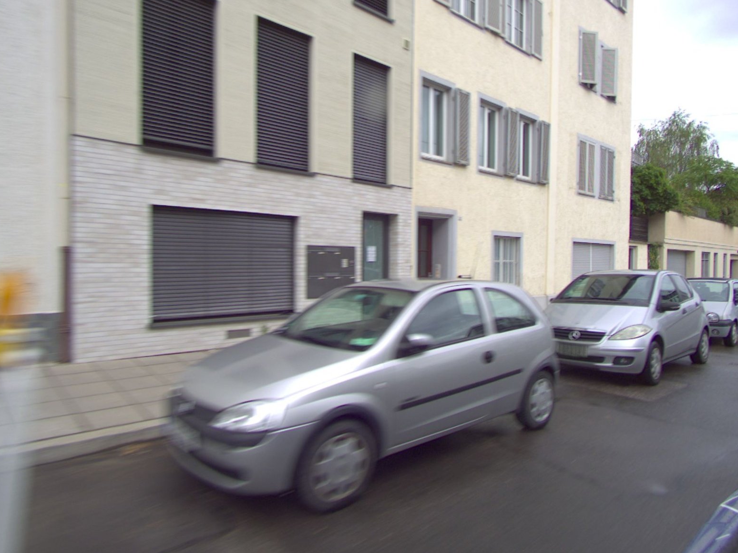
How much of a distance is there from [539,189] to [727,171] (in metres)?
20.8

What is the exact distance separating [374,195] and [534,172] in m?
6.81

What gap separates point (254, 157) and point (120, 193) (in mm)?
2266

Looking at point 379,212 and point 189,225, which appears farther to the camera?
point 379,212

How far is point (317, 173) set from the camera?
836 centimetres

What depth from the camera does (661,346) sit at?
6.62m

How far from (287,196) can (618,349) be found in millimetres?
5463

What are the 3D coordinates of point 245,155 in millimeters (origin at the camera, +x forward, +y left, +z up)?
(7474, 1967, 1849)

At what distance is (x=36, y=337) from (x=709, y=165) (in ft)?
111

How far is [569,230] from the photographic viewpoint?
15.3 meters

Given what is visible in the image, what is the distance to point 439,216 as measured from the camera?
1161cm

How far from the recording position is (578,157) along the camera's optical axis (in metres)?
15.5

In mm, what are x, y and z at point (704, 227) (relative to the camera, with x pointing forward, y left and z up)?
(25004, -17348, 2414)

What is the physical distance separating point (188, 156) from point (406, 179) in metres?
4.63

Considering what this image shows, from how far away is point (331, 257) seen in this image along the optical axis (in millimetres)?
8612

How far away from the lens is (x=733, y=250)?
96.0 ft

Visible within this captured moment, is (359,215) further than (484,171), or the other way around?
(484,171)

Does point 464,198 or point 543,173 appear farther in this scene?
point 543,173

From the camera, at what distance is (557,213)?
14693 millimetres

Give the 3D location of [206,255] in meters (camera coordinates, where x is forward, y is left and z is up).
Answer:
(7.22, 2.50, 0.31)

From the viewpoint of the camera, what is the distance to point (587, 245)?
1652 centimetres

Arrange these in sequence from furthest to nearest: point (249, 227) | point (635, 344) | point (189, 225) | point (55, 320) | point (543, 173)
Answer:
point (543, 173) → point (249, 227) → point (189, 225) → point (635, 344) → point (55, 320)

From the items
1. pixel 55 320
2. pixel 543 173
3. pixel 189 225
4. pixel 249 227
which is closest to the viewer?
pixel 55 320
